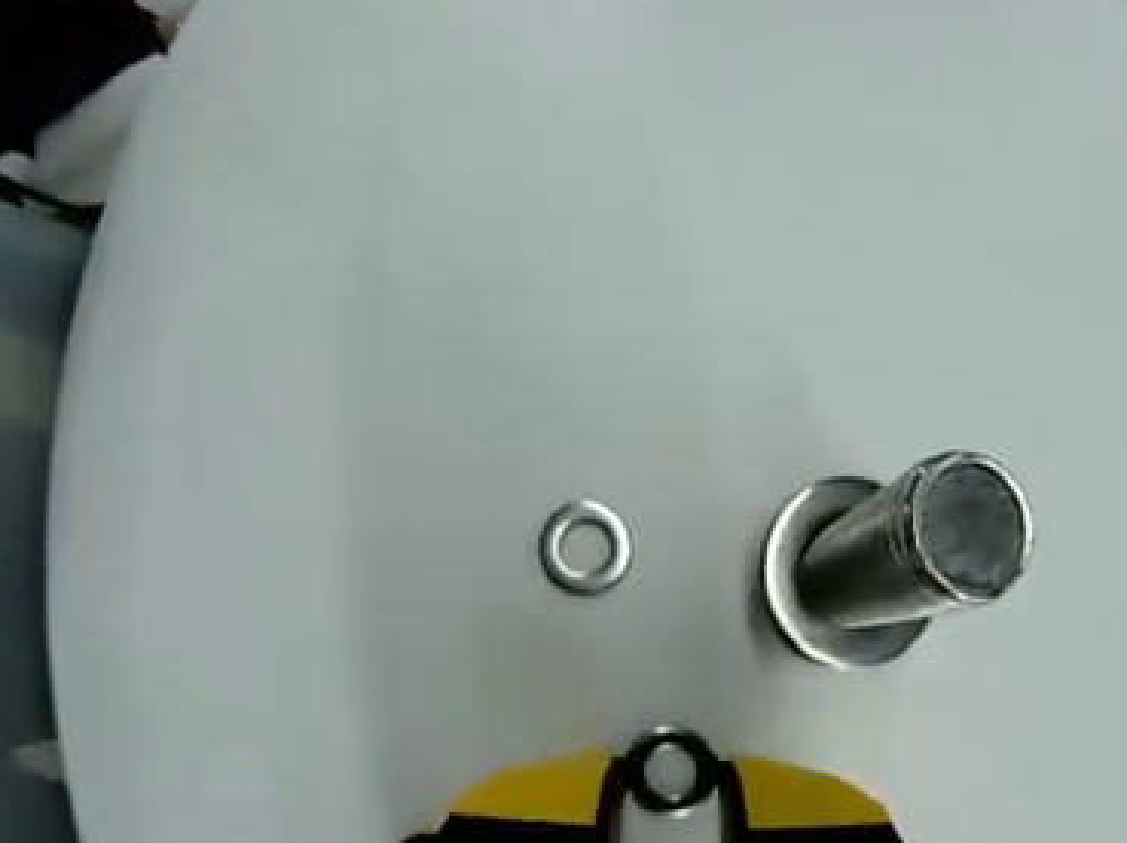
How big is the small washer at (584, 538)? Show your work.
Actual span ≈ 1.9 cm
Endpoints: (584, 502), (584, 594)
Apparent span = 594 - 502 = 92 px
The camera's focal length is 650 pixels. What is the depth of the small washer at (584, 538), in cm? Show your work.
Distance = focal length · actual span / apparent span = 650 · 1.9 / 92 = 13.4 cm
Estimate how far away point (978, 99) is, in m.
0.172
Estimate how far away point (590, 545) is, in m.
0.135
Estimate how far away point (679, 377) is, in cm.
14.5
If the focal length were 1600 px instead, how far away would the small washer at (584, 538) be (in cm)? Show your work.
Distance = focal length · actual span / apparent span = 1600 · 1.9 / 92 = 33.0 cm
